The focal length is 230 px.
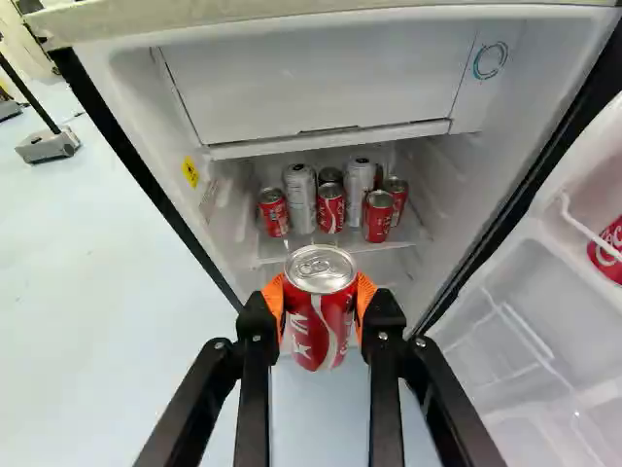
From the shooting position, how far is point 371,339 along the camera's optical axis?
0.418 feet

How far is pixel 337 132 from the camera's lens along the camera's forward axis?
0.310 metres

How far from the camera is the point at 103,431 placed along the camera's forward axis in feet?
2.049

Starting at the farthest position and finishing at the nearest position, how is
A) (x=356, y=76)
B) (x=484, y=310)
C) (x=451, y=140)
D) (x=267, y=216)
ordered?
(x=267, y=216)
(x=451, y=140)
(x=484, y=310)
(x=356, y=76)

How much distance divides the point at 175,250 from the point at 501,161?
3.897 ft

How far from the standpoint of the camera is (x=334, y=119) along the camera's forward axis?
287 millimetres

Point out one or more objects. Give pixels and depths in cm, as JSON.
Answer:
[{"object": "red drink can", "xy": [319, 313], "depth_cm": 16.9}]

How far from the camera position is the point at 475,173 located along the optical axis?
344 mm

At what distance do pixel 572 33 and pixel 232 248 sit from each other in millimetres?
461

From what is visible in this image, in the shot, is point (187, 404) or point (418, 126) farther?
point (418, 126)

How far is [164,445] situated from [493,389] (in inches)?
16.51

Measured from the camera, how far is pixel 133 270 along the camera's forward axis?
996 millimetres

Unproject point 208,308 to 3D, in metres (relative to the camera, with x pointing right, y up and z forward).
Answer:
(-0.416, -0.242, 0.862)

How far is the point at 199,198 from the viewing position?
0.294 meters

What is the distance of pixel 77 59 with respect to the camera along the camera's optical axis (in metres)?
0.155

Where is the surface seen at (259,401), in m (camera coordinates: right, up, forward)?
(-0.025, -0.065, 0.096)

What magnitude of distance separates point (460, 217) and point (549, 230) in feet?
0.618
